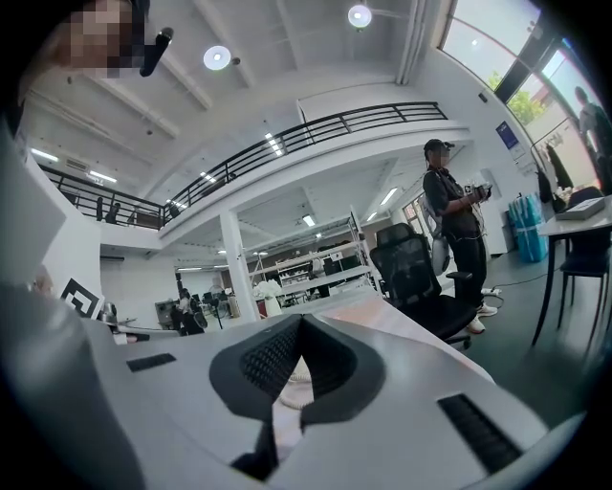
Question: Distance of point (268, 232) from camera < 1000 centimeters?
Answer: Yes.

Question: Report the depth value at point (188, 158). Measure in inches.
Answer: 127.8 inches.

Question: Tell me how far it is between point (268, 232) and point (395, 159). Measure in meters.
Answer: 4.065 meters.

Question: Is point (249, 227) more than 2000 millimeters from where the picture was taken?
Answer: Yes.

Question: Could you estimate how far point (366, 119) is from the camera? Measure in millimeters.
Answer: 2216 millimeters.

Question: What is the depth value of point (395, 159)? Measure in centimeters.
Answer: 225.3 centimeters.

